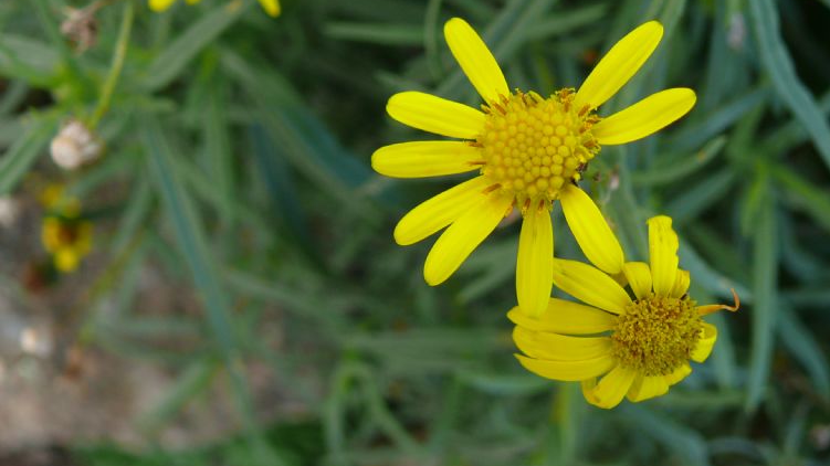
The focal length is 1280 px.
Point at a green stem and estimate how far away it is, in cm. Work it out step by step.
Position in the image: (114, 67)
Edges: (92, 129), (133, 6)
Span in pixels = √((133 - 92)² + (129 - 6)²) = 130 px
Physical span ≈ 1.6 cm
Distance from the camera = focal length × physical span / span in pixels = 1280 × 1.6 / 130 = 15.8 cm
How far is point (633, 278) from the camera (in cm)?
12.4
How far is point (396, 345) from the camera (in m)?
0.209
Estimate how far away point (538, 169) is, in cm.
12.6
